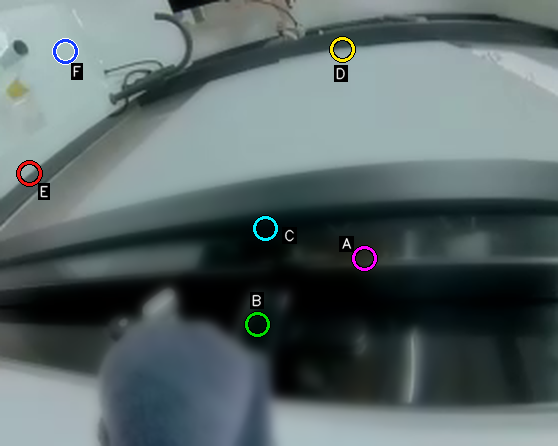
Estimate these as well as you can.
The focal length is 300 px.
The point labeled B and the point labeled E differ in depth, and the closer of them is the point labeled B.
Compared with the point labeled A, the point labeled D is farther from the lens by 139 cm.
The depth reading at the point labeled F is 116 cm.
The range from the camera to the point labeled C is 24 cm.
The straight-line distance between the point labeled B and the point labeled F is 162 cm.
